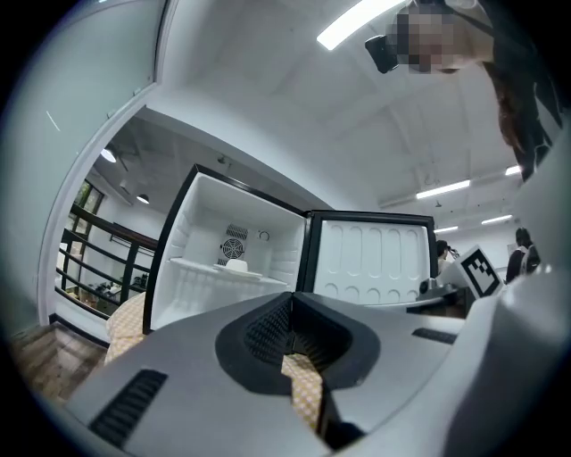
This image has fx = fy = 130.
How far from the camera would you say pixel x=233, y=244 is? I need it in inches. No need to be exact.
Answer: 21 in
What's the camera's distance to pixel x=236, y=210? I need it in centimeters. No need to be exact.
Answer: 48 cm
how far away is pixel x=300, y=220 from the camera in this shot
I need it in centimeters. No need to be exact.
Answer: 48 cm
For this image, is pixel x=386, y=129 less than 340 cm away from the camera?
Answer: yes
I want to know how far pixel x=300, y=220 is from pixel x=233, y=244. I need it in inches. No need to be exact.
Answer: 11 in
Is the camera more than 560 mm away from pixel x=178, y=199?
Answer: no
